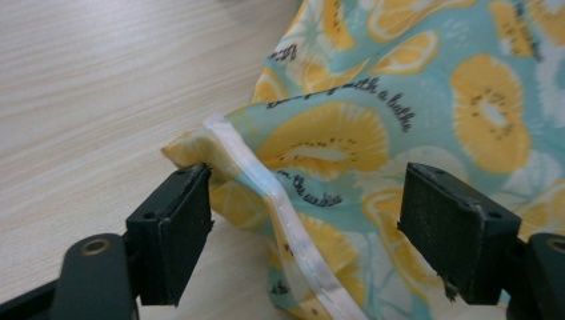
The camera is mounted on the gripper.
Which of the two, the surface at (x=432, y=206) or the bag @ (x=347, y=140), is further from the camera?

The bag @ (x=347, y=140)

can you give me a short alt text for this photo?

a black two-fingered gripper over a teal fabric item with yellow fruit slices on a light wood-look surface.

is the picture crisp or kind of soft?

kind of soft and grainy

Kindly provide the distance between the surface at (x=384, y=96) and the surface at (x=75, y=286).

Roughly 11.7 cm

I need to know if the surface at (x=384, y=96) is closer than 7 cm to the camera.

No

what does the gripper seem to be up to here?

handling a patterned fabric item

